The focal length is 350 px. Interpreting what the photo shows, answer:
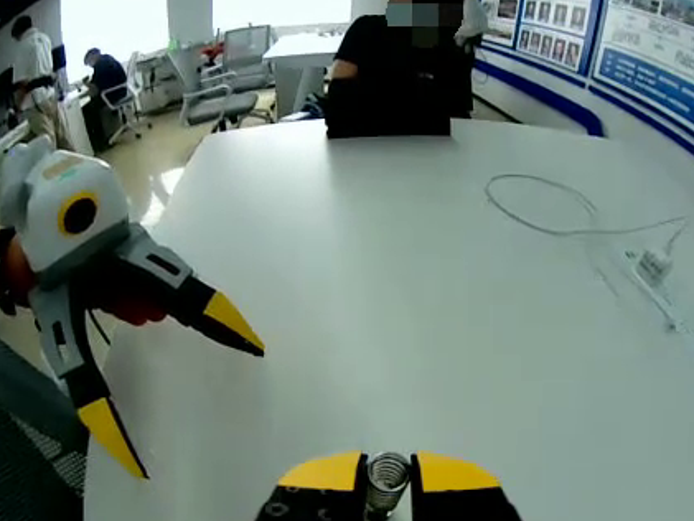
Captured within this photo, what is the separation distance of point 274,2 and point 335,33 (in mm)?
894

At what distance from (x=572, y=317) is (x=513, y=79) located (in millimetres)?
3728

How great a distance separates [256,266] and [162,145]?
9.873 ft

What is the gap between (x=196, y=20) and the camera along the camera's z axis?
10.279 ft

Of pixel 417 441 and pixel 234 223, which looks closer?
pixel 417 441

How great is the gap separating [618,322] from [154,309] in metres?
0.409

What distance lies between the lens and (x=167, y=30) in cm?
316.0

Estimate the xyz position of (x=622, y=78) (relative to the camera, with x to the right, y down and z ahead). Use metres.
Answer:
(1.880, -1.381, 1.628)

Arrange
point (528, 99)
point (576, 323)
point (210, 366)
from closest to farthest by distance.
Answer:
point (210, 366) → point (576, 323) → point (528, 99)

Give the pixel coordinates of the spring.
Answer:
(384, 482)

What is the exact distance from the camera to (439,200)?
419 mm

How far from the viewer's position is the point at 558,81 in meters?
2.358

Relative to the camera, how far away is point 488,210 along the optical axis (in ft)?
1.334

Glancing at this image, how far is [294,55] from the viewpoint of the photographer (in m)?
1.712

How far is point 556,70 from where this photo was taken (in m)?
2.335

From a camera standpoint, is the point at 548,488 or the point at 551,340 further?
the point at 551,340

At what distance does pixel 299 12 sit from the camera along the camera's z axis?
132.63 inches

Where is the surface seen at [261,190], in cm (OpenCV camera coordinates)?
(-11.4, -9.3, 44.3)
